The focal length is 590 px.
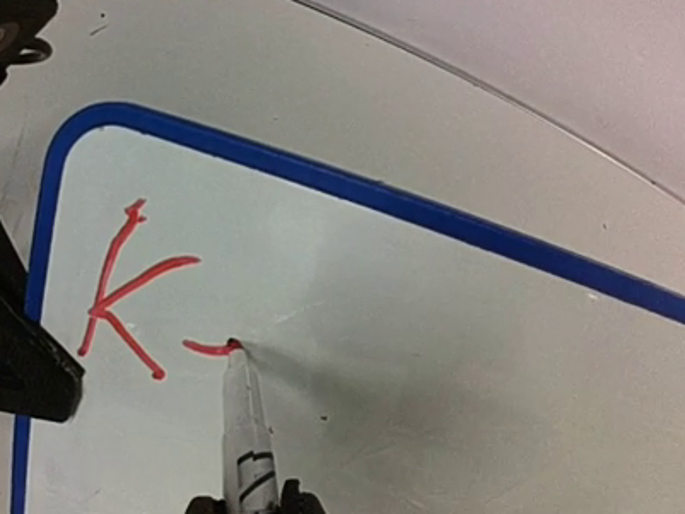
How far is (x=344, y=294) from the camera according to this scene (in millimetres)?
136

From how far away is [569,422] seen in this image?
138 millimetres

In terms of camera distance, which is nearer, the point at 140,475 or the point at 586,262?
the point at 586,262

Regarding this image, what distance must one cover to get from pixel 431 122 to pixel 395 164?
0.241 feet

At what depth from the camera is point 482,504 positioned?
148 mm

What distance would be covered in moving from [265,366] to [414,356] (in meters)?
0.04

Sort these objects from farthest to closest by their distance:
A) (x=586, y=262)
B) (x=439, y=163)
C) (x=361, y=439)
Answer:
(x=439, y=163) → (x=361, y=439) → (x=586, y=262)

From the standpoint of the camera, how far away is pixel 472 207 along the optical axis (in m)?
0.44

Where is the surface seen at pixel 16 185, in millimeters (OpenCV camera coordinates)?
(-226, -49, 364)

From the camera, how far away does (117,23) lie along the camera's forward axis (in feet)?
1.70

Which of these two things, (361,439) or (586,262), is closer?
(586,262)

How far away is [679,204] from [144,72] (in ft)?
1.67

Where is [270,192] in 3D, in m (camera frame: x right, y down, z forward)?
(-0.016, -0.015, 0.131)

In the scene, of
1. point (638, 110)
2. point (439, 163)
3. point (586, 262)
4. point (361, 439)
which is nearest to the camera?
point (586, 262)

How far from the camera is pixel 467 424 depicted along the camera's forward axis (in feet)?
0.46

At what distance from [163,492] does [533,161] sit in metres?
0.42

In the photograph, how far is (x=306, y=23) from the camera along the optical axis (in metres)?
0.57

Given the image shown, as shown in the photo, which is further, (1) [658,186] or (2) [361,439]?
(1) [658,186]

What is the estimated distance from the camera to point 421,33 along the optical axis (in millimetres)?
598

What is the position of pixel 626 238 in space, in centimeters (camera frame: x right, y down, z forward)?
(23.7, -1.3, 45.4)

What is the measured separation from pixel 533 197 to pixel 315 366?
365 millimetres

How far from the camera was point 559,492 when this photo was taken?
0.473 ft

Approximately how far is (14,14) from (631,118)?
1.800 ft
